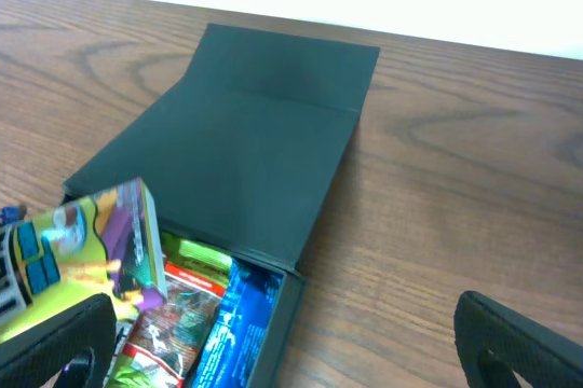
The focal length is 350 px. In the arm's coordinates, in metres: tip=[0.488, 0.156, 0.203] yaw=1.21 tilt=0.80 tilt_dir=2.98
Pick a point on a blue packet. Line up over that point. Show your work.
Blue packet: at (235, 337)
Where the gripper would land: (330, 320)
Gap right in the image ~ -0.067 m
Gap up in the image ~ -0.013 m
Image right, in the arm's axes = (cos(yaw), sin(yaw)) = (cos(1.21), sin(1.21)) = (0.353, 0.936)
Image up, in the arm's axes = (-sin(yaw), cos(yaw)) = (-0.936, 0.353)
Move = gap right * image right + gap up * image up = -0.067 * (0.353, 0.936) + (-0.013) * (-0.936, 0.353) = (-0.011, -0.067) m
New position = tip + move = (0.488, 0.156) + (-0.011, -0.067) = (0.477, 0.089) m
Length of the move = sqrt((-0.011)**2 + (-0.067)**2) = 0.068 m
Already lined up (within 0.02 m)? 0.068 >= 0.02, so no
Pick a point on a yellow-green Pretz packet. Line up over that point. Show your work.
Yellow-green Pretz packet: at (17, 273)
Where the gripper would land: (330, 320)
Gap right in the image ~ -0.153 m
Gap up in the image ~ 0.020 m
Image right, in the arm's axes = (cos(yaw), sin(yaw)) = (cos(1.21), sin(1.21)) = (0.353, 0.936)
Image up, in the arm's axes = (-sin(yaw), cos(yaw)) = (-0.936, 0.353)
Move = gap right * image right + gap up * image up = -0.153 * (0.353, 0.936) + 0.020 * (-0.936, 0.353) = (-0.073, -0.136) m
New position = tip + move = (0.488, 0.156) + (-0.073, -0.136) = (0.415, 0.020) m
Length of the move = sqrt((-0.073)**2 + (-0.136)**2) = 0.154 m
Already lined up (within 0.02 m)? 0.154 >= 0.02, so no
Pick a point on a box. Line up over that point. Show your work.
Box: at (233, 147)
Where the gripper would land: (330, 320)
Gap right in the image ~ -0.075 m
Gap up in the image ~ 0.143 m
Image right, in the arm's axes = (cos(yaw), sin(yaw)) = (cos(1.21), sin(1.21)) = (0.353, 0.936)
Image up, in the arm's axes = (-sin(yaw), cos(yaw)) = (-0.936, 0.353)
Move = gap right * image right + gap up * image up = -0.075 * (0.353, 0.936) + 0.143 * (-0.936, 0.353) = (-0.160, -0.020) m
New position = tip + move = (0.488, 0.156) + (-0.160, -0.020) = (0.328, 0.136) m
Length of the move = sqrt((-0.160)**2 + (-0.020)**2) = 0.161 m
Already lined up (within 0.02 m)? 0.161 >= 0.02, so no
